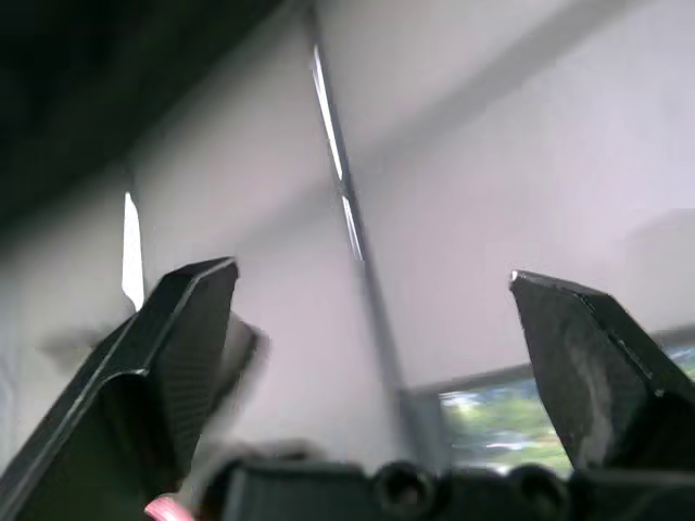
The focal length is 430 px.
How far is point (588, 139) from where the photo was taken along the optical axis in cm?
78.8

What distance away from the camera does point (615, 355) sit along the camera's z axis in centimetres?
6.9

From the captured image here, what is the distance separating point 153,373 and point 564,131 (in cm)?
90.3

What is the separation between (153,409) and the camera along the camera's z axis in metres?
0.066

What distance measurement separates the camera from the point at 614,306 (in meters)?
0.077

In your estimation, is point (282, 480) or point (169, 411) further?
point (169, 411)

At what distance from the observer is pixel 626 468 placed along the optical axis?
0.218 feet

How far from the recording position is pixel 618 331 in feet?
0.232

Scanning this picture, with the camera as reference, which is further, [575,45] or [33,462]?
[575,45]

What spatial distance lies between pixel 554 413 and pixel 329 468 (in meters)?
0.057

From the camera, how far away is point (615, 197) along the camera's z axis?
767 millimetres

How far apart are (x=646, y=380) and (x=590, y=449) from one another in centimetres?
1.9

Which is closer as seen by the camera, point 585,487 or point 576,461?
point 585,487

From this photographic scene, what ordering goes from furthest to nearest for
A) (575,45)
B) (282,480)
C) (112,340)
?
(575,45), (112,340), (282,480)

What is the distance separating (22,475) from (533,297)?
94mm

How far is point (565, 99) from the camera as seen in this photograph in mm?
807

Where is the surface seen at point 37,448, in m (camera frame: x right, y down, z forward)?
(-0.040, 0.024, 0.054)

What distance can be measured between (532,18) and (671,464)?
977 mm

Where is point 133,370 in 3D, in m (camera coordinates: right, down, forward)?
(-0.031, 0.016, 0.062)

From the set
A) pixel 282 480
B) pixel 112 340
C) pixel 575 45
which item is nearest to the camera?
pixel 282 480

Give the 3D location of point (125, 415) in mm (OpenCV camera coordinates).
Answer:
(-33, 23, 64)

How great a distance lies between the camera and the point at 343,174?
1.108 meters
